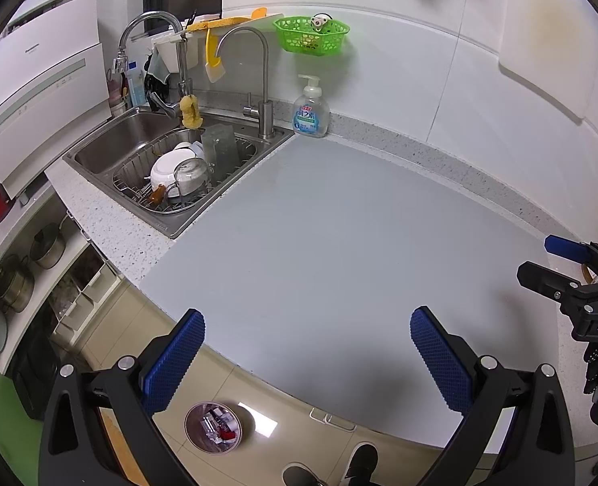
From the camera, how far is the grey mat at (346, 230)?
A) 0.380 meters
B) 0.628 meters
A) 0.380 meters
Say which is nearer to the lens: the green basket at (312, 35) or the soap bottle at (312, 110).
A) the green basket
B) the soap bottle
A) the green basket
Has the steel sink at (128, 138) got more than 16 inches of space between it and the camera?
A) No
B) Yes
B) Yes
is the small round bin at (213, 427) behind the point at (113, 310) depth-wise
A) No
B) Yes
A) No
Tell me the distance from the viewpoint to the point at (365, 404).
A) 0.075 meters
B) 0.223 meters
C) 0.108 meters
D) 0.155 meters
B) 0.223 meters
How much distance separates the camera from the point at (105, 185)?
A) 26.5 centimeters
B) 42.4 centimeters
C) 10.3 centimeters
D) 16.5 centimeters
B) 42.4 centimeters
